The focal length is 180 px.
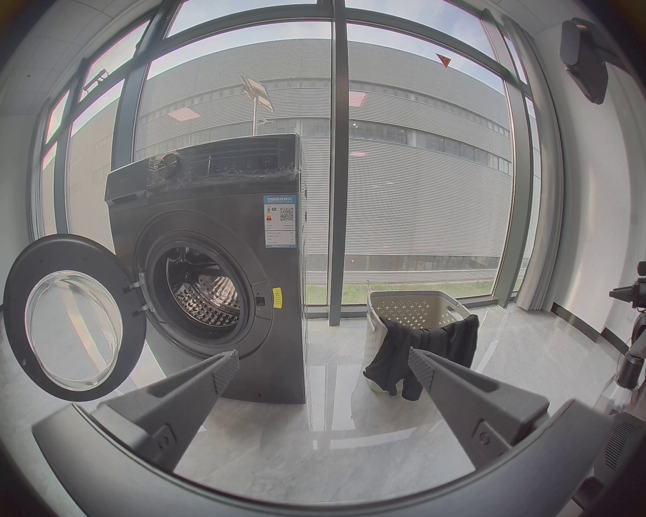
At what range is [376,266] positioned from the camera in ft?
3.761

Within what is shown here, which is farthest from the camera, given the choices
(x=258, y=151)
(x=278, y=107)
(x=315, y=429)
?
(x=278, y=107)

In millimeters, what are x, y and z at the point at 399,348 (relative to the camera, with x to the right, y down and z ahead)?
(228, 267, 484)

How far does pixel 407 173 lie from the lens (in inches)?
38.24

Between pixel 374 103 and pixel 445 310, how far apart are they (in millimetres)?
1142

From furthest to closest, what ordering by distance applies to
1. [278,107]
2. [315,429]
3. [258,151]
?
[278,107], [315,429], [258,151]

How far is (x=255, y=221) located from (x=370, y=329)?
1.839ft

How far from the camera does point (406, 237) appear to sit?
1.094 metres

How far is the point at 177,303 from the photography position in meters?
0.499

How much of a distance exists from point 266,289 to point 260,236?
131 mm

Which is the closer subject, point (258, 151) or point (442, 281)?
point (258, 151)

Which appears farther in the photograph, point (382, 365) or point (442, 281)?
point (442, 281)

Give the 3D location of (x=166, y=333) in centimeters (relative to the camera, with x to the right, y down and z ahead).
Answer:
(-52.0, 24.9, 45.9)

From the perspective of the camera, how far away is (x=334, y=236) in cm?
91.2

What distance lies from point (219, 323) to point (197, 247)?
293 millimetres

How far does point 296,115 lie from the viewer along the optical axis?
32.92 inches

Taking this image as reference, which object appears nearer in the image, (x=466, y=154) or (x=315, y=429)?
(x=315, y=429)

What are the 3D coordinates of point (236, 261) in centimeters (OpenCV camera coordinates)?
(-20.2, 0.8, 40.0)

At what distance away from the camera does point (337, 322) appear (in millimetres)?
1074

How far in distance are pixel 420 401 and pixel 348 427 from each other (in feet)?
1.022

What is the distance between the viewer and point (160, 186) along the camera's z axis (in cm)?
32.0

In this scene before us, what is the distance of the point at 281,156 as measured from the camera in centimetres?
33.5

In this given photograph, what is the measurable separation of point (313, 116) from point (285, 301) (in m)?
0.975
